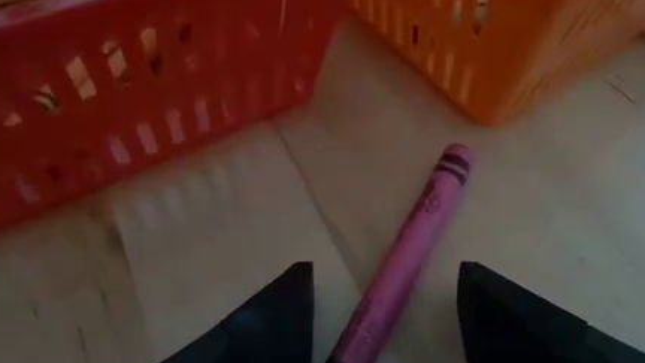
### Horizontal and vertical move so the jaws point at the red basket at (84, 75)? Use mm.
The sideways and vertical offset from the gripper's axis to the red basket is 61 mm to the left and 45 mm up.

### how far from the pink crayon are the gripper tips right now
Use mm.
The pink crayon lies roughly 7 mm from the fingertips.

